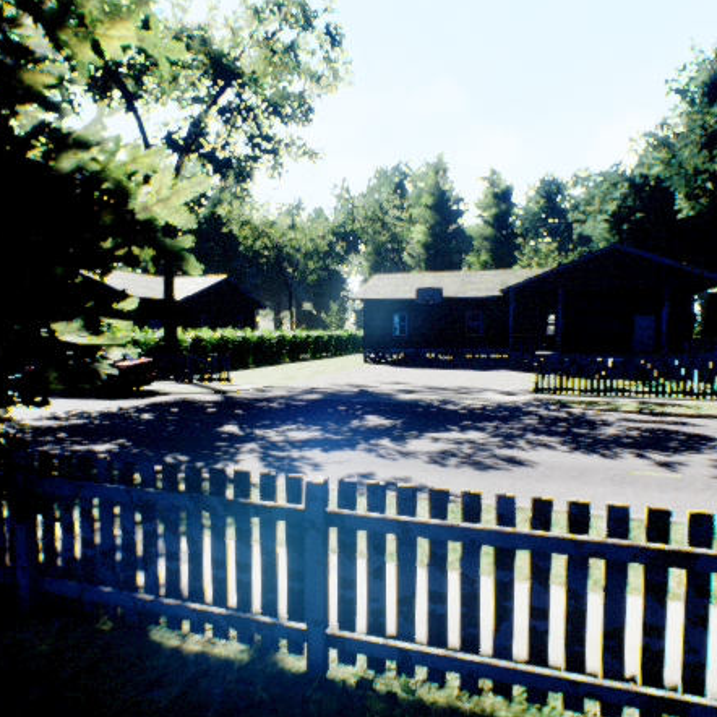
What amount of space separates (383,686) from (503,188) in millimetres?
72309

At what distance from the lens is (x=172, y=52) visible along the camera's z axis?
4.35 m

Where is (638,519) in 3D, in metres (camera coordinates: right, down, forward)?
(3.16, 1.84, 5.86)

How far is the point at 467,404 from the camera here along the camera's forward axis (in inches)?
616

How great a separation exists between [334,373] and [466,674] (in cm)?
2487

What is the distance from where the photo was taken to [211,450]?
32.3 feet

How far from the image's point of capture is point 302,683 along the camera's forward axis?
10.7ft

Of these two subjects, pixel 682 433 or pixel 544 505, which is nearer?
pixel 544 505

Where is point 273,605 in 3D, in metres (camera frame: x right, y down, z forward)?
(-0.58, 1.69, 3.48)

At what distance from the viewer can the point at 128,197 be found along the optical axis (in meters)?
4.22

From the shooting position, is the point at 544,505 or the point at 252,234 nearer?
the point at 544,505

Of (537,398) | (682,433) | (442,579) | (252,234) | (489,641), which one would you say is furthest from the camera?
(252,234)

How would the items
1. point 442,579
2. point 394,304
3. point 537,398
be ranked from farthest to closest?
1. point 394,304
2. point 537,398
3. point 442,579

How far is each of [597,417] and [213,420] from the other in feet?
32.2

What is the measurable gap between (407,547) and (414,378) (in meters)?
21.8

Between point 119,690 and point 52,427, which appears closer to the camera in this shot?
point 119,690

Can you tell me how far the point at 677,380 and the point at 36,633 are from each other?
18113 millimetres

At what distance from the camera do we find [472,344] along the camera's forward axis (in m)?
34.5

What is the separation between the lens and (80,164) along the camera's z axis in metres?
3.98

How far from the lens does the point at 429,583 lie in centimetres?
314

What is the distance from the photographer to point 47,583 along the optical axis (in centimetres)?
404

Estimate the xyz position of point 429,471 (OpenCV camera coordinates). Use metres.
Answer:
(1.13, 1.83, 8.33)

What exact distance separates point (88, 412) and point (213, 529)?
41.3ft
